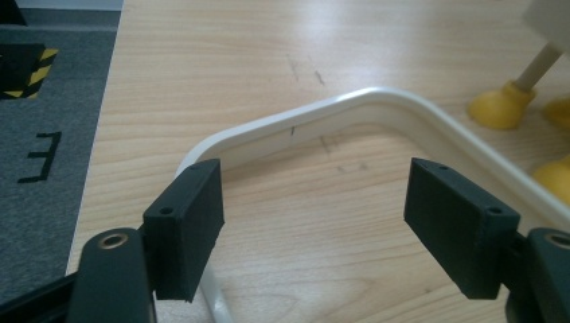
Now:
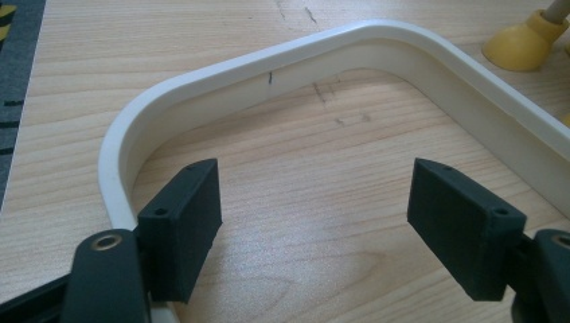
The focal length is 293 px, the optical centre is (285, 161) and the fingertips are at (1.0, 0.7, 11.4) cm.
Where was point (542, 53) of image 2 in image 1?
[516, 115]
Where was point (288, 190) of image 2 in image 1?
[296, 224]
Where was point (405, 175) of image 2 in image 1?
[394, 216]
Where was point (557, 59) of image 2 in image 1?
[533, 120]
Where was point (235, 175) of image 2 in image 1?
[254, 211]
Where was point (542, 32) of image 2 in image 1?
[514, 99]
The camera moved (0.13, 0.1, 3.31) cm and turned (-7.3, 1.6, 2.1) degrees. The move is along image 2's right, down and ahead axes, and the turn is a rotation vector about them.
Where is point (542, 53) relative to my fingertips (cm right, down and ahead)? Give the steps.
Same point in image 1: (516, 115)
Lens distortion: small
Corrected for the turn = (516, 115) rotated by (7.3, -1.6, -2.1) degrees = (507, 69)
Disparity in x = 507 - 542 = -35 px
Pixels from centre = 507 - 285 = 222 px
Depth = (focal length * move right - pixels from centre * move ahead) / disparity = (293 * 0.13 - 222 * 3.31) / (-35) = (38.09 - 734.82) / (-35) = -696.73 / (-35) = 19.9 cm
Right of the camera ~ 17.6 cm
Down from the camera ~ -7.4 cm
From the fingertips = (right, down, depth) - fingertips = (17.6, -7.4, 19.9) - (1.0, 0.7, 11.4) = (16.6, -8.1, 8.5) cm
Between the fingers? no
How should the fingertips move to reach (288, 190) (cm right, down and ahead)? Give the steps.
Same point in image 1: (296, 224)
Lens distortion: small
Corrected for the turn = (296, 224) rotated by (7.3, -1.6, -2.1) degrees = (289, 185)
Disparity in y = 185 - 190 = -5 px, too small to triangulate
Depth by eye ~ 13.1 cm
Right of the camera = (x - centre x) * depth / focal length = (288 - 285) * 13.1 / 293 = 0.1 cm
Down from the camera = (y - centre y) * depth / focal length = (190 - 161) * 13.1 / 293 = 1.3 cm
From the fingertips = (right, down, depth) - fingertips = (0.1, 1.3, 13.1) - (1.0, 0.7, 11.4) = (-0.9, 0.6, 1.7) cm
Between the fingers? no
